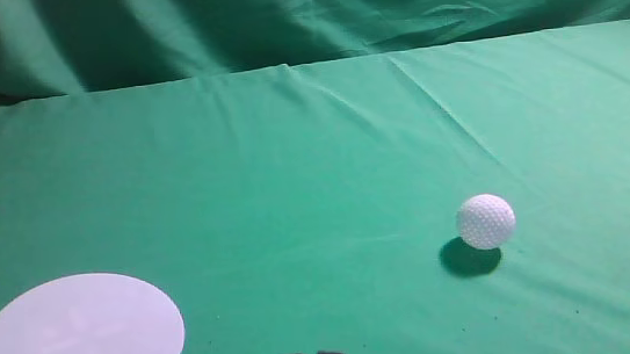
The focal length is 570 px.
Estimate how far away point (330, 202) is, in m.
0.472
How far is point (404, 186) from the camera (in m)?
0.487
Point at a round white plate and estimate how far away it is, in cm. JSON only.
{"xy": [85, 345], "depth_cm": 34.9}
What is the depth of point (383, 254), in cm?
41.8
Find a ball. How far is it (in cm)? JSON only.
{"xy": [486, 221], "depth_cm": 39.4}
